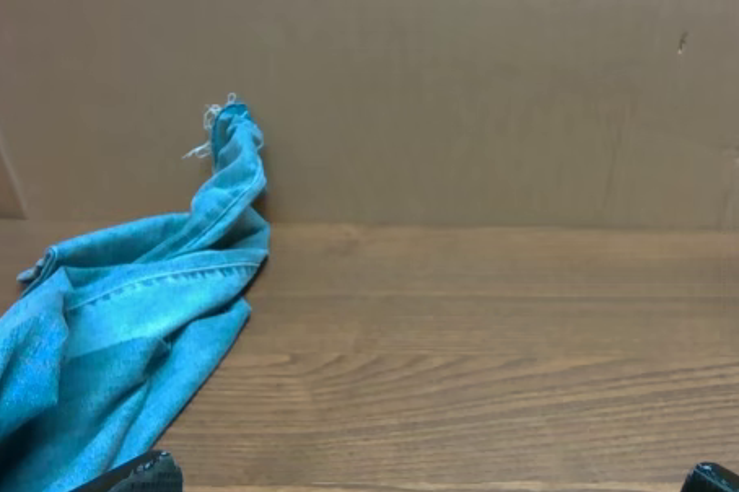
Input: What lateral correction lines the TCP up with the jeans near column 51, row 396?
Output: 18.2cm to the left
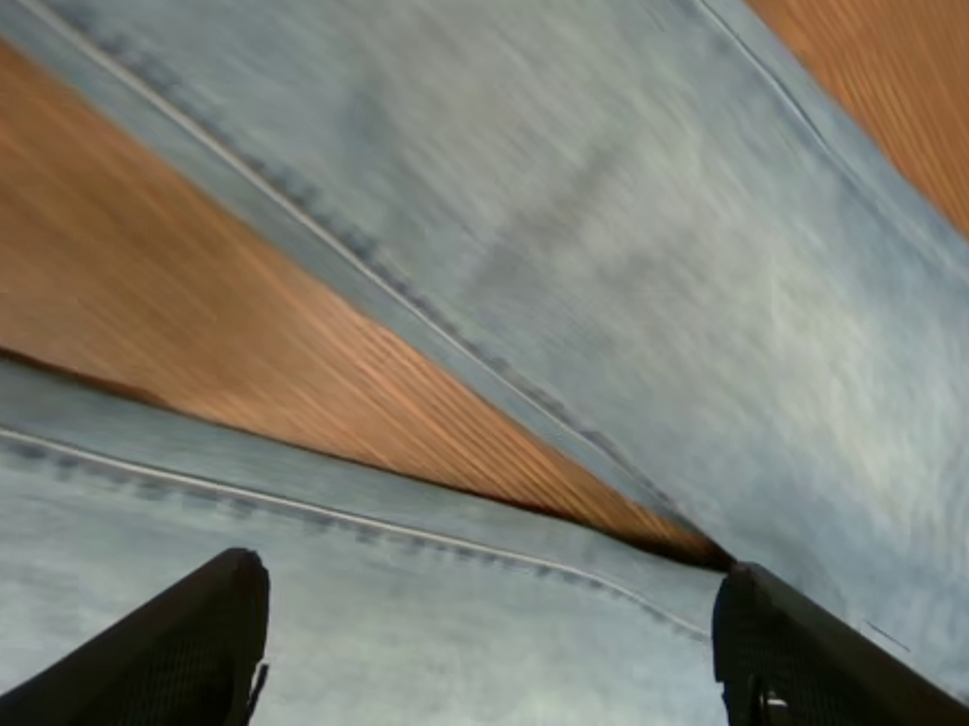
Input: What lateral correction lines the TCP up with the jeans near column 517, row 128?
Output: 0.8cm to the right
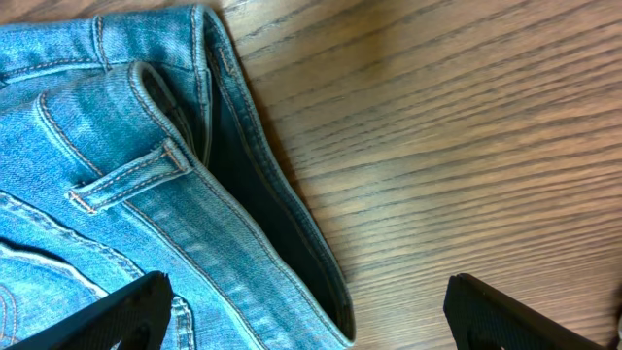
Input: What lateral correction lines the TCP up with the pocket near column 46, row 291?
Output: 13.4cm to the left
